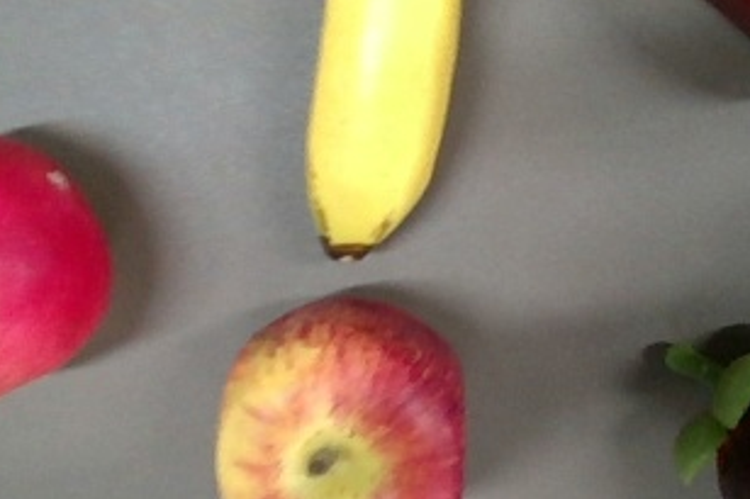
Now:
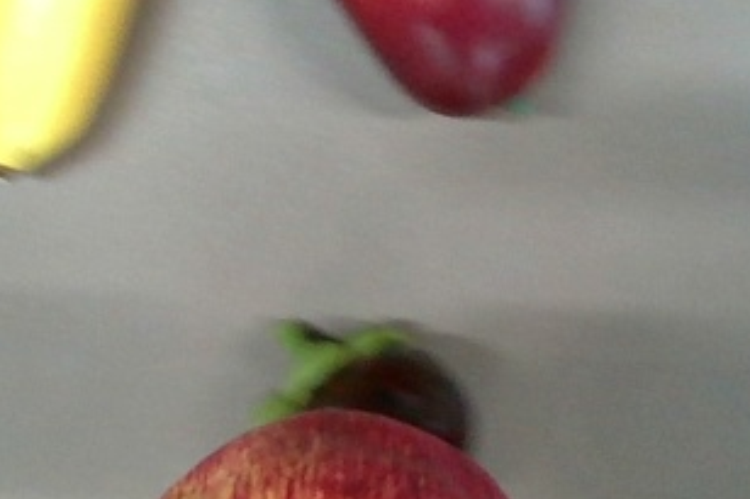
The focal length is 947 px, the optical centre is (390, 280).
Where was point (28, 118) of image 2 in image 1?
[383, 185]
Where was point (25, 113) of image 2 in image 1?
[379, 181]
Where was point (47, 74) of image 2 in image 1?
[400, 136]
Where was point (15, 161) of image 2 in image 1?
[374, 237]
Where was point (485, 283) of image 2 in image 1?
out of view
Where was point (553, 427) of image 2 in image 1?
out of view
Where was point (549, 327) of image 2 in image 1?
out of view
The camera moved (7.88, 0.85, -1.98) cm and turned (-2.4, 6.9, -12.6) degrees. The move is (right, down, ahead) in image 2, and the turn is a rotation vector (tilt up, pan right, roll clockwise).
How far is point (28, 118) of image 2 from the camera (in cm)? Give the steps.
In image 1: (383, 185)
Lens distortion: small
Without the rotation = (383, 185) rotated by (2.4, -6.9, 12.6) degrees = (295, 132)
Shift in x = 295 - 28 = 267 px
Pixels from centre = 295 - 390 = -95 px
Depth = (focal length * move right - pixels from centre * move ahead) / shift = (947 * 7.88 - (-95) * (-1.98)) / 267 = (7462.36 - 188.1) / 267 = 7274.26 / 267 = 27.2 cm
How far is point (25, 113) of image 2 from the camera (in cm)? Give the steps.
In image 1: (379, 181)
Lens distortion: small
Without the rotation = (379, 181) rotated by (2.4, -6.9, 12.6) degrees = (291, 127)
Shift in x = 291 - 25 = 266 px
Pixels from centre = 291 - 390 = -99 px
Depth = (focal length * move right - pixels from centre * move ahead) / shift = (947 * 7.88 - (-99) * (-1.98)) / 266 = (7462.36 - 196.02) / 266 = 7266.34 / 266 = 27.3 cm
